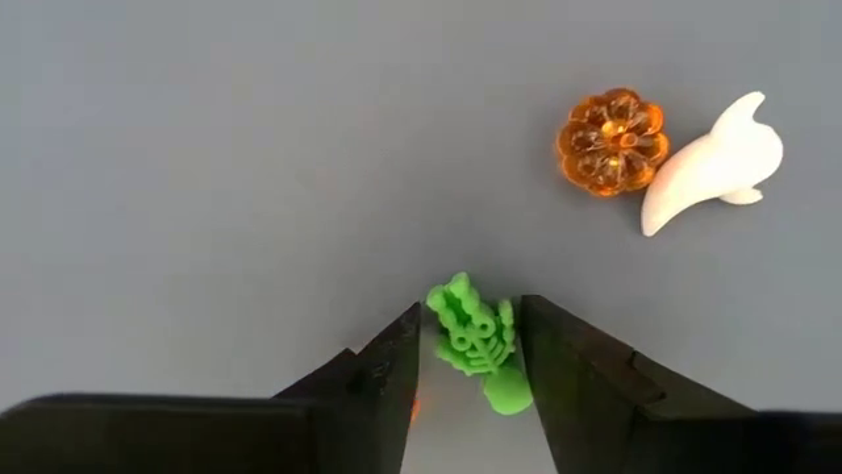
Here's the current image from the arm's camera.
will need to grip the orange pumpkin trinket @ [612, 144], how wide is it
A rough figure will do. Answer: Approximately 2 cm.
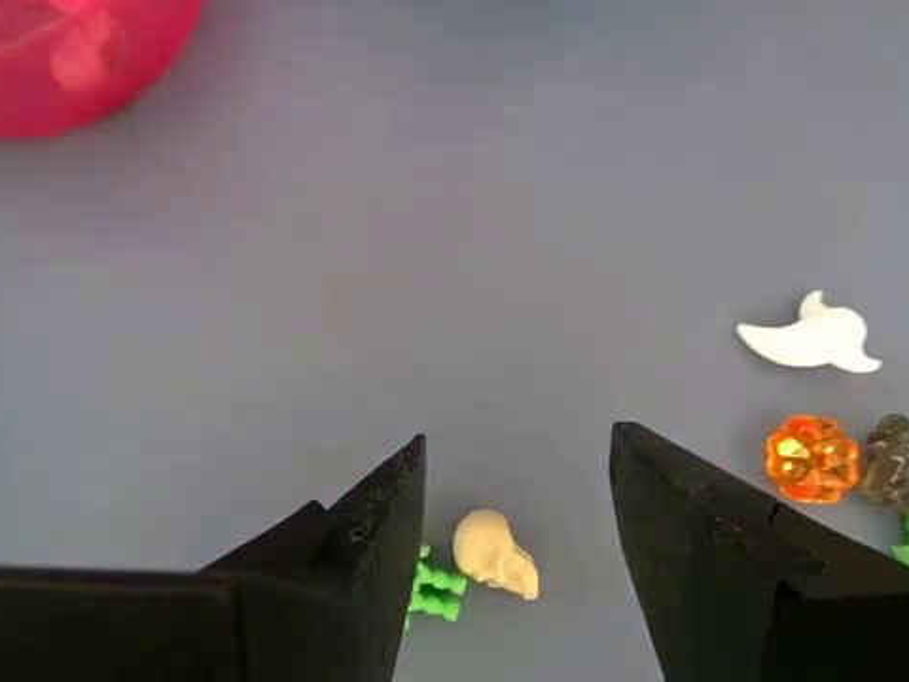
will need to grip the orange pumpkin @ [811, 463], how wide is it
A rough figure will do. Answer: Approximately 2 cm.
